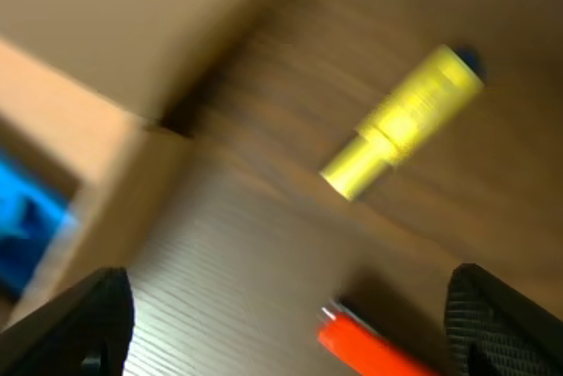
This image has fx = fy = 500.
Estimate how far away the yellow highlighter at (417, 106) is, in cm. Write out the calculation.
Actual span ≈ 12.4 cm
Endpoints: (331, 185), (476, 53)
Apparent span = √((476 - 331)² + (185 - 53)²) = 196 px
Depth = focal length · actual span / apparent span = 500 · 12.4 / 196 = 31.6 cm
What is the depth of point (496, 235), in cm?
29.9
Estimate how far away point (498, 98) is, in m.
0.307
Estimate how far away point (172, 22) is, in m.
0.258
